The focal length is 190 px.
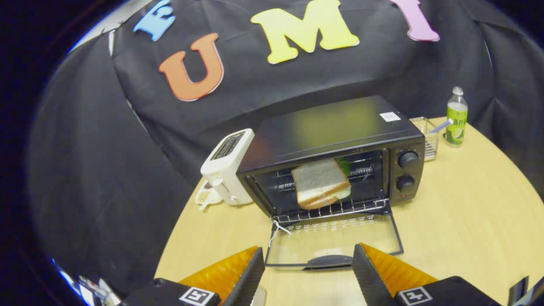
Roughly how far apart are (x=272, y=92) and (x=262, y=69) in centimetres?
11.4

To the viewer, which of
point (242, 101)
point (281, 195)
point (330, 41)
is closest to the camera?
point (281, 195)

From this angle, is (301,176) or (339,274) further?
(301,176)

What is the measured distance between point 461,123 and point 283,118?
500mm

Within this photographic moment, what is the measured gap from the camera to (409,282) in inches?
2.25

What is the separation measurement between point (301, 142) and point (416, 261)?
1.090 ft

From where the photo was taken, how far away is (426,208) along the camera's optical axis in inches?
11.05

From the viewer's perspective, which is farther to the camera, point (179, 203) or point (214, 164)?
point (179, 203)

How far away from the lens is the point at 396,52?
50.6 centimetres

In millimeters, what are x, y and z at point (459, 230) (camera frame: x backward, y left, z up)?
(-193, -356, -165)

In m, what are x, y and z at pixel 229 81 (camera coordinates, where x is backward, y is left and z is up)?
(-0.690, 0.182, 0.326)

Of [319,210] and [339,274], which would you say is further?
[319,210]

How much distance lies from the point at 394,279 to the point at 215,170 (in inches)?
17.67

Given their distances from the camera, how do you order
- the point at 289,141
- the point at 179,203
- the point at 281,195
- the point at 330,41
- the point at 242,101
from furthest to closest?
the point at 179,203 > the point at 242,101 > the point at 330,41 > the point at 281,195 > the point at 289,141

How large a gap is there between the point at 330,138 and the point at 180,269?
0.538 meters

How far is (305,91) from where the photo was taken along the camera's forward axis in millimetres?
666

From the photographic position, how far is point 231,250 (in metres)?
0.396

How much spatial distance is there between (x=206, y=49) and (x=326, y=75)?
20.00 inches

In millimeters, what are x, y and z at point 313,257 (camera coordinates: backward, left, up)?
(-307, -73, -233)

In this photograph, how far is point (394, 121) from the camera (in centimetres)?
28.3

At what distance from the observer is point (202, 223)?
52.1 centimetres

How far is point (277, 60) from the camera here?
62.9 centimetres

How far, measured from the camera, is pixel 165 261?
0.424 m
